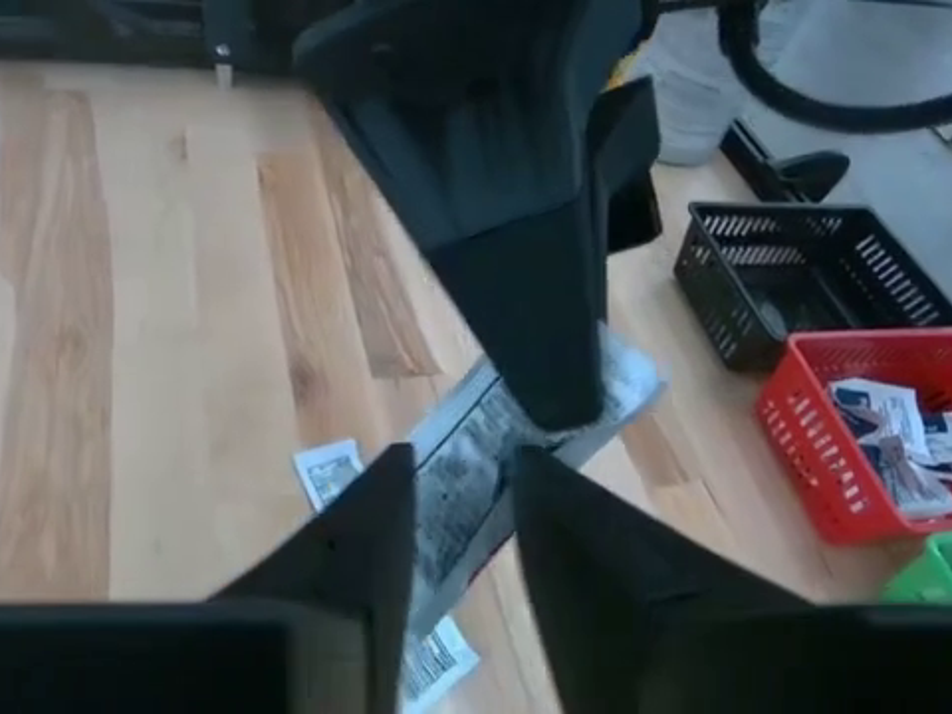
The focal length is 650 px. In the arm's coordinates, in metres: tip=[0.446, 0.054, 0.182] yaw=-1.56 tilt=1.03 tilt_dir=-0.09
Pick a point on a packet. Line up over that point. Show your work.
Packet: at (463, 469)
Spot straight below the gripper: (466, 467)
Offset right in the picture ≈ 0.000 m
Offset up in the picture ≈ 0.000 m
Picture right, in the arm's axes = (cos(yaw), sin(yaw)) = (cos(-1.56), sin(-1.56)) = (0.011, -1.000)
Picture up, in the arm's axes = (-sin(yaw), cos(yaw)) = (1.000, 0.011)
Move = offset right × picture right + offset up × picture up = 0.000 × (0.011, -1.000) + 0.000 × (1.000, 0.011) = (0.000, 0.000) m
Goal = tip + move = (0.446, 0.054) + (0.000, 0.000) = (0.446, 0.054) m
Distance to move = √(0.000² + 0.000²) = 0.000 m
Lined up to begin with (within 0.02 m)? 0.000 < 0.02, so yes
